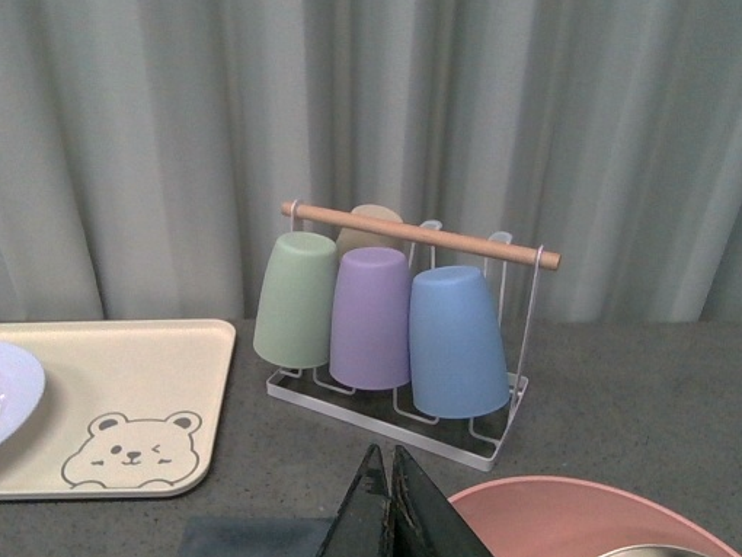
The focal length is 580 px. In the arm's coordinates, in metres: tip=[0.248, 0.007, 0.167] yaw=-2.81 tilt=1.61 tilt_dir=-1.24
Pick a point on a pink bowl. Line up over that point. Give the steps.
Pink bowl: at (544, 525)
Where the gripper would land: below the picture
Gap right in the picture ≈ 0.117 m
Gap up in the picture ≈ 0.172 m
Picture right, in the arm's axes = (cos(yaw), sin(yaw)) = (cos(-2.81), sin(-2.81)) = (-0.946, -0.326)
Picture up, in the arm's axes = (-sin(yaw), cos(yaw)) = (0.326, -0.946)
Move = gap right × picture right + gap up × picture up = 0.117 × (-0.946, -0.326) + 0.172 × (0.326, -0.946) = (-0.055, -0.201) m
Goal = tip + move = (0.248, 0.007) + (-0.055, -0.201) = (0.193, -0.194) m
Length of the move = √((-0.055)² + (-0.201)²) = 0.208 m
Already lined up (within 0.02 m)? 0.208 ≥ 0.02, so no
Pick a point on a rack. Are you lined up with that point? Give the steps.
Rack: at (473, 442)
Where the gripper would land: below the picture
Gap right in the picture ≈ 0.114 m
Gap up in the picture ≈ 0.322 m
Picture right, in the arm's axes = (cos(yaw), sin(yaw)) = (cos(-2.81), sin(-2.81)) = (-0.946, -0.326)
Picture up, in the arm's axes = (-sin(yaw), cos(yaw)) = (0.326, -0.946)
Move = gap right × picture right + gap up × picture up = 0.114 × (-0.946, -0.326) + 0.322 × (0.326, -0.946) = (-0.003, -0.342) m
Goal = tip + move = (0.248, 0.007) + (-0.003, -0.342) = (0.245, -0.335) m
Length of the move = √((-0.003)² + (-0.342)²) = 0.342 m
Lined up (within 0.02 m)? 0.342 ≥ 0.02, so no
